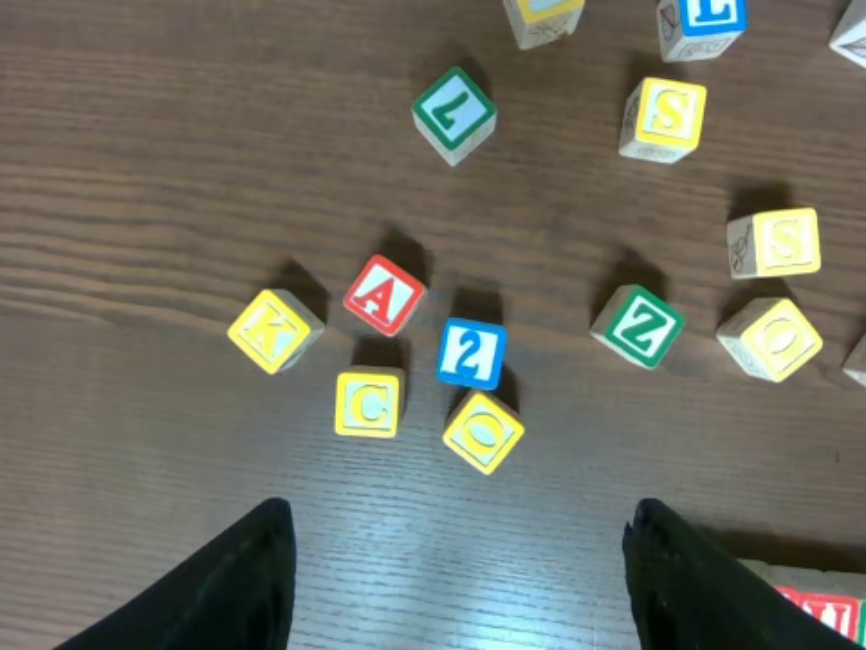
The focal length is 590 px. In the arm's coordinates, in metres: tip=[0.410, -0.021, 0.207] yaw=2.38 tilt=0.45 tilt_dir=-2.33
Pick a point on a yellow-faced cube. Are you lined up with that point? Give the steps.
Yellow-faced cube: at (484, 427)
Going straight down, the gripper lands at: (453, 386)
Offset right in the image: about 0.015 m
Offset up in the image: about -0.016 m
Image right, in the arm's axes = (cos(yaw), sin(yaw)) = (cos(2.38), sin(2.38)) = (-0.724, 0.690)
Image up, in the arm's axes = (-sin(yaw), cos(yaw)) = (-0.690, -0.724)
Move = offset right * image right + offset up * image up = 0.015 * (-0.724, 0.690) + (-0.016) * (-0.690, -0.724) = (0.000, 0.022) m
Goal = tip + move = (0.410, -0.021) + (0.000, 0.022) = (0.410, 0.001) m
Length of the move = sqrt(0.000^2 + 0.022^2) = 0.022 m
Lined up (within 0.02 m)? 0.022 >= 0.02, so no
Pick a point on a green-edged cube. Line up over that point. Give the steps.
Green-edged cube: at (637, 327)
Going straight down, the gripper lands at: (453, 386)
Offset right in the image: about 0.087 m
Offset up in the image: about 0.032 m
Image right, in the arm's axes = (cos(yaw), sin(yaw)) = (cos(2.38), sin(2.38)) = (-0.724, 0.690)
Image up, in the arm's axes = (-sin(yaw), cos(yaw)) = (-0.690, -0.724)
Move = offset right * image right + offset up * image up = 0.087 * (-0.724, 0.690) + 0.032 * (-0.690, -0.724) = (-0.085, 0.037) m
Goal = tip + move = (0.410, -0.021) + (-0.085, 0.037) = (0.325, 0.016) m
Length of the move = sqrt((-0.085)^2 + 0.037^2) = 0.093 m
Lined up to begin with (within 0.02 m)? 0.093 >= 0.02, so no
